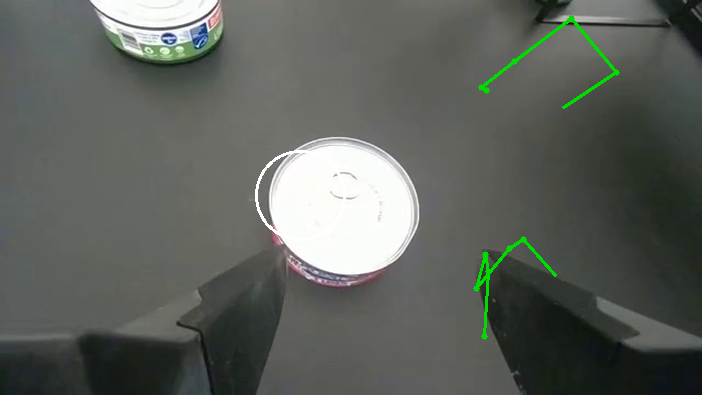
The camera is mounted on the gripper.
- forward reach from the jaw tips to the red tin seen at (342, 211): 89 mm.
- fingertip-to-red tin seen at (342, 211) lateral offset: Left by 17 mm.
